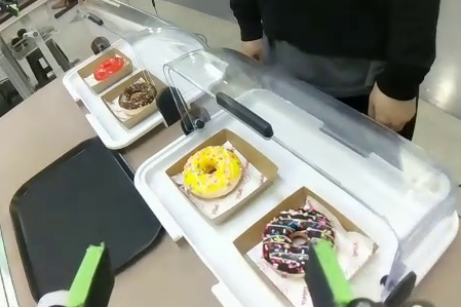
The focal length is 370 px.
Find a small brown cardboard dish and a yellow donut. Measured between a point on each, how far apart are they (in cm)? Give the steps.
Small brown cardboard dish: at (268, 169), depth ≈ 54.8 cm
Yellow donut: at (213, 170), depth ≈ 59.0 cm
Gap across the image ≈ 8.2 cm
Depth gap = 59.0 - 54.8 = 4.2 cm
Total distance = sqrt(gap across the image^2 + depth gap^2) = sqrt(8.2^2 + 4.2^2) = 9.2 cm
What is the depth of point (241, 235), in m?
0.47
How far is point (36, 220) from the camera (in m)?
0.68
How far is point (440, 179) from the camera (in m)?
0.30
